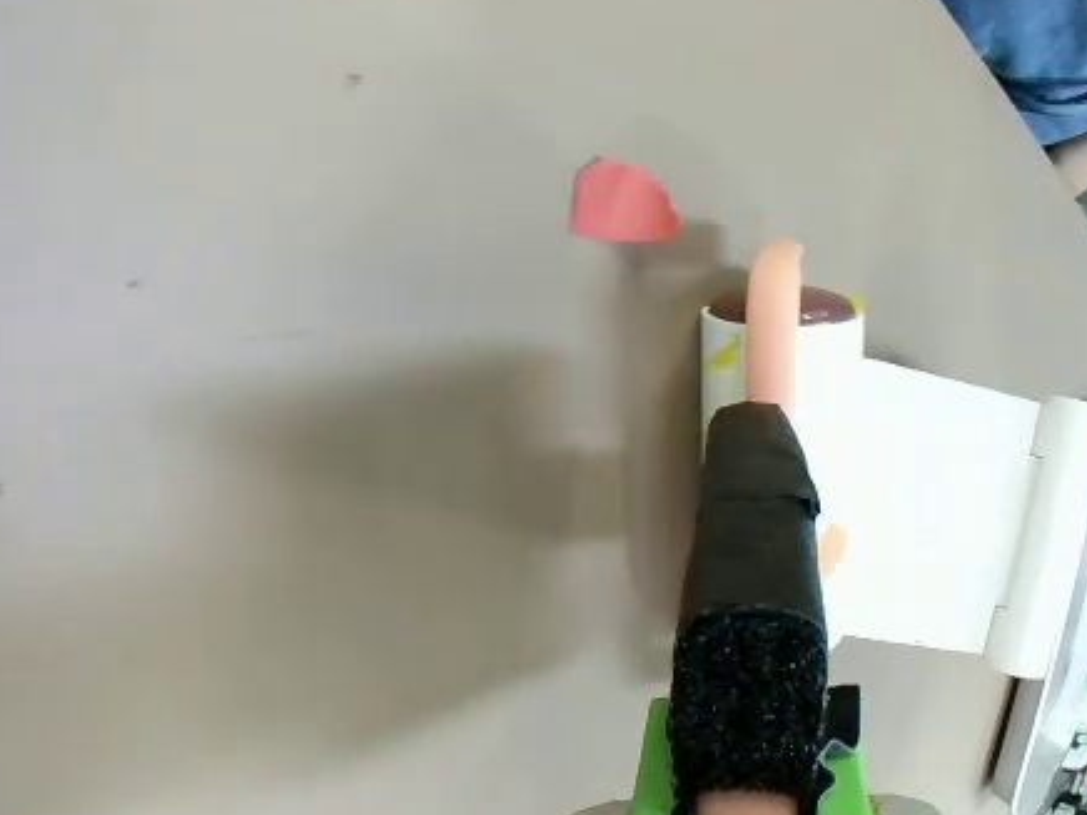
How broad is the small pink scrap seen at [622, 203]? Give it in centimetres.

2.0

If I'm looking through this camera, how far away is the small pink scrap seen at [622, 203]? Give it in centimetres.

21.8

